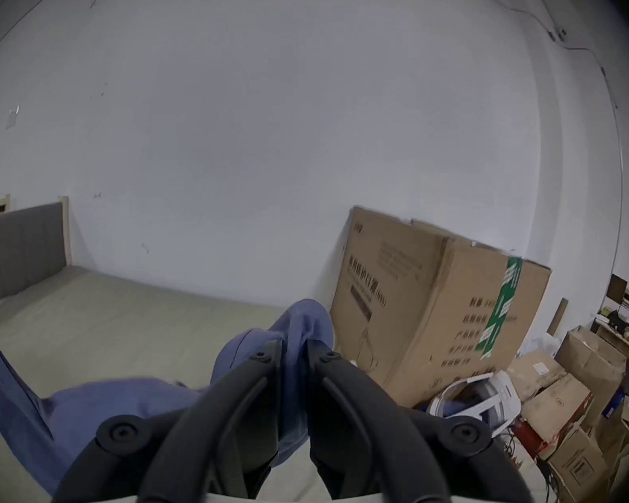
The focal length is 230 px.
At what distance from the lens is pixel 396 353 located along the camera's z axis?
1.558 ft

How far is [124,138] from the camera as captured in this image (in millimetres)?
724

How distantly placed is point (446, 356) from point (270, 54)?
1.24 meters

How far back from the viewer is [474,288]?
41.5 cm

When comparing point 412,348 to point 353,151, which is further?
point 353,151

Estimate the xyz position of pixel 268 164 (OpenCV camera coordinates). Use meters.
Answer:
(-0.184, -0.357, 0.873)

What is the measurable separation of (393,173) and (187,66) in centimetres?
106.6

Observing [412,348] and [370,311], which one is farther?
[370,311]

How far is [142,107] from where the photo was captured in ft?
2.30

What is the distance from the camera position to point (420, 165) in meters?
0.96

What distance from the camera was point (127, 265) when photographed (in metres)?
0.88

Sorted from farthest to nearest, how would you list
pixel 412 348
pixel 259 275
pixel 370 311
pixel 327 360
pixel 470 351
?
pixel 259 275 → pixel 370 311 → pixel 470 351 → pixel 412 348 → pixel 327 360

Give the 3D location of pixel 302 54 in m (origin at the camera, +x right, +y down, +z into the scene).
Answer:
(-0.029, -0.862, 0.750)

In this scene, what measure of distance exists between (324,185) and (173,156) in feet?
2.20

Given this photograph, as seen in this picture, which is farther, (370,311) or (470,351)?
(370,311)

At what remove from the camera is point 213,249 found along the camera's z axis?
3.055 feet

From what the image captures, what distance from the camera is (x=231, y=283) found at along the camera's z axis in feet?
3.22

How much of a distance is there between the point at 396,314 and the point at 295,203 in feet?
2.00

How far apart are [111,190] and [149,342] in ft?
2.56

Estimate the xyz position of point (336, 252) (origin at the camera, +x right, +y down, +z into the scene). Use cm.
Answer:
(9.7, 0.6, 101.5)

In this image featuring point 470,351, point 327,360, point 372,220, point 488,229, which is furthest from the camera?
point 488,229

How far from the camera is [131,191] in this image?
800mm

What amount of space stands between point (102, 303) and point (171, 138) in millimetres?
761
